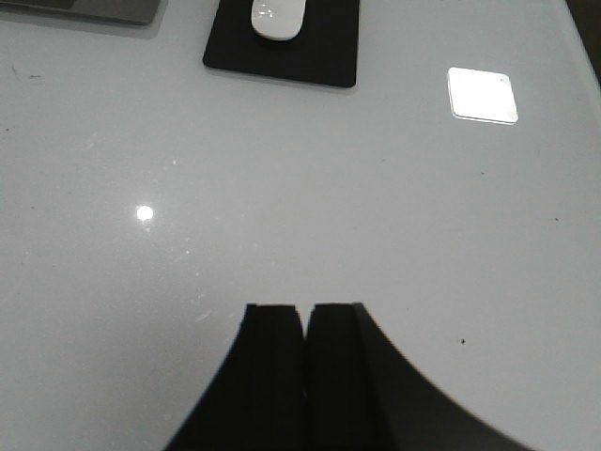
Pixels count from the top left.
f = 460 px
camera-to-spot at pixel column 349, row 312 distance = 11.0 centimeters
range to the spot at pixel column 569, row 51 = 57.2 centimeters
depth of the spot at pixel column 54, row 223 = 37.8 centimeters
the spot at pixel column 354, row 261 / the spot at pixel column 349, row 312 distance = 28.1 centimeters
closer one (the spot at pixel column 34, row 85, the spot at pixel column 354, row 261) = The spot at pixel column 354, row 261
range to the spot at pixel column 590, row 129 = 50.3 centimeters
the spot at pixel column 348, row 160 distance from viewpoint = 44.5 centimeters
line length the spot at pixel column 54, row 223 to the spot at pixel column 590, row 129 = 53.6 centimeters
